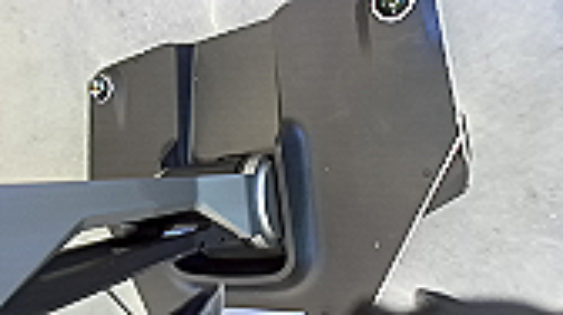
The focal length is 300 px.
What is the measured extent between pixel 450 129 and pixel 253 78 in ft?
1.044

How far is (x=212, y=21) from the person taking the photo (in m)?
0.783

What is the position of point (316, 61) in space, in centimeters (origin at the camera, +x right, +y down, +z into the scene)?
(5.2, -13.8, 43.7)

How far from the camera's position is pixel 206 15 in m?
0.809

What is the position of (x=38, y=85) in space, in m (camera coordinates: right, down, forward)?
(-0.849, -0.253, 1.059)

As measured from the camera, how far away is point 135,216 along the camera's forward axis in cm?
22.3

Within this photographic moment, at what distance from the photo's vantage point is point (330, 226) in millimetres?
402

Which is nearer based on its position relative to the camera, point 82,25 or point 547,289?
point 547,289

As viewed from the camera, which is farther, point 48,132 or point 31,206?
point 48,132

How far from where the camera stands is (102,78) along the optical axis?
1.924 ft

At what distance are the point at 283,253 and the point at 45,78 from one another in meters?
1.095

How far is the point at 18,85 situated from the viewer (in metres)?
1.098

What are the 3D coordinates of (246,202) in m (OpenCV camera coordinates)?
(-0.040, 0.052, 0.349)

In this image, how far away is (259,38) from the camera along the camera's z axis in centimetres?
53.9

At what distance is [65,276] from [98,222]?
0.036m

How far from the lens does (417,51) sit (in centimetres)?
39.2

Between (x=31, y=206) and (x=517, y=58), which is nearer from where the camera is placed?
(x=31, y=206)

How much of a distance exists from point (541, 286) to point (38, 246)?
770 mm

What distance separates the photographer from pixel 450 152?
1.200ft

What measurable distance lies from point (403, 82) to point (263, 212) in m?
0.248

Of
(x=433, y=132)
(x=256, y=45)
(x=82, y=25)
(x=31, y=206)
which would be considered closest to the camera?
(x=31, y=206)

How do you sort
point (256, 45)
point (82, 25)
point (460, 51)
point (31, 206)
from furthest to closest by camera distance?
point (82, 25) → point (460, 51) → point (256, 45) → point (31, 206)
